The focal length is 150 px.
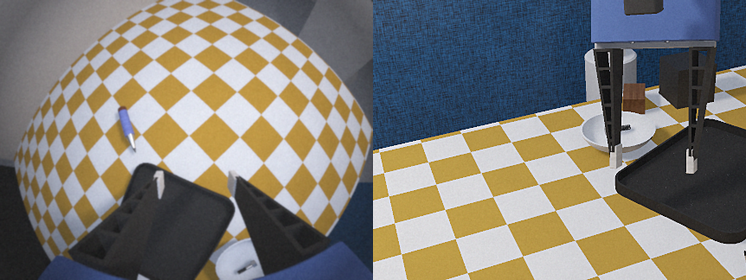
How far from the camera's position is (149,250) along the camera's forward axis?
199 millimetres

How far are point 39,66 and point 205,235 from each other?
22.47 inches

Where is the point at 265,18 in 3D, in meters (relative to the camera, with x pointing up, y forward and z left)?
(0.340, 0.277, -0.222)

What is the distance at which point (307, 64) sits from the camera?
0.236 m

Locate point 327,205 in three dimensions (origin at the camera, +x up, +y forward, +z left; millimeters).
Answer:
(-126, 176, -271)

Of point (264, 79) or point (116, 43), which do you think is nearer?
point (264, 79)

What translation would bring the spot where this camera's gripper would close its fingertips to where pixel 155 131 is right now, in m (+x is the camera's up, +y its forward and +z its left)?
(0.057, 0.083, 0.063)

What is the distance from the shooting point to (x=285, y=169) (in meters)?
0.204

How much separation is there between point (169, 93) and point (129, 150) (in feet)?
0.397

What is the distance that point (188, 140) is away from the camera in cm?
23.3

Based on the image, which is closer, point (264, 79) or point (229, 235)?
point (229, 235)

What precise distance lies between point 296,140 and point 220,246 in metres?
0.219

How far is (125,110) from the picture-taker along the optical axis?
0.800 feet

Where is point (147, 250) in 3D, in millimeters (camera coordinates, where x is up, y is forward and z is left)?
(-188, 199, 67)

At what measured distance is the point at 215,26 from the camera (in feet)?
0.921

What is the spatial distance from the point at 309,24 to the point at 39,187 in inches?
68.56

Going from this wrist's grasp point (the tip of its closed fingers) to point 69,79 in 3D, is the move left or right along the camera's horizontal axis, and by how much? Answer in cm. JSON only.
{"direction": "left", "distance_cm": 34.5}

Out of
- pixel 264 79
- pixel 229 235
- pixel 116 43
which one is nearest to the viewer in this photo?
pixel 229 235

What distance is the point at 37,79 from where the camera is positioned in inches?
10.05

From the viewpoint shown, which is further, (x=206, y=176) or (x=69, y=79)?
(x=69, y=79)

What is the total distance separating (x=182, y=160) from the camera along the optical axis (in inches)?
8.97

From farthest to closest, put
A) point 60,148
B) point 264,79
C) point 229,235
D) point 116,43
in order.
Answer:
1. point 116,43
2. point 60,148
3. point 264,79
4. point 229,235

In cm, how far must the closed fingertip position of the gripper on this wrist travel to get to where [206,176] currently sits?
6.4

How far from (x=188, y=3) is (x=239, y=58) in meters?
0.279

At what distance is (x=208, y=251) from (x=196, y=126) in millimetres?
205

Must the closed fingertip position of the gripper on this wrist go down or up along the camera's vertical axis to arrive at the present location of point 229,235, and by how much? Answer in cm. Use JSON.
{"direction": "down", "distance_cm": 10.6}

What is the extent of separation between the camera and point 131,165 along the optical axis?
0.236 metres
